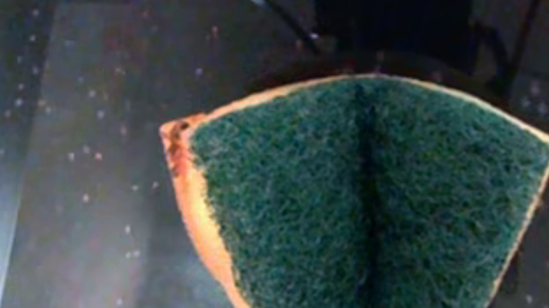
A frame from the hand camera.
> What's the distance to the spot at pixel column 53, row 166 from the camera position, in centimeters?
13 cm
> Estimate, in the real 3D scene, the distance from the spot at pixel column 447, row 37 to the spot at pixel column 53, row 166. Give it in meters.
0.08 m
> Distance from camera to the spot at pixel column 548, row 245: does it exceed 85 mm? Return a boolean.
true
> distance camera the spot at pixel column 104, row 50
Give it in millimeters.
117 mm
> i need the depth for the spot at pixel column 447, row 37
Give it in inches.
4 in
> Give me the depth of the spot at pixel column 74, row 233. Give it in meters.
0.13 m
